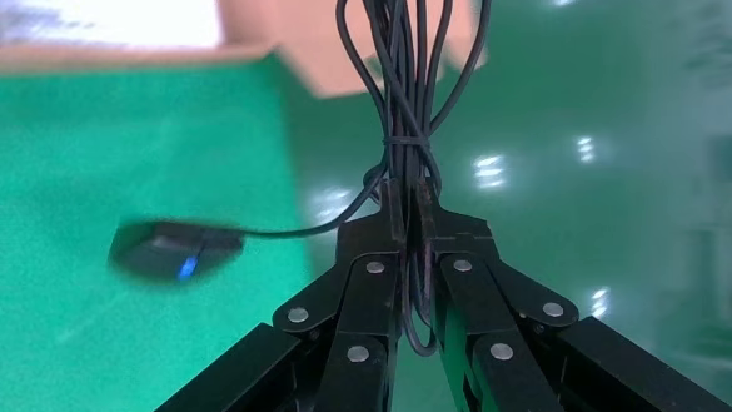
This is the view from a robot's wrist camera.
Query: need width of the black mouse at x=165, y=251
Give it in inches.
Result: Looks like 1.7in.
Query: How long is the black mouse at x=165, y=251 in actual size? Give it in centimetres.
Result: Somewhere around 9.0cm.
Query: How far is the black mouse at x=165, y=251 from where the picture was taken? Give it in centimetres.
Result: About 39.2cm.
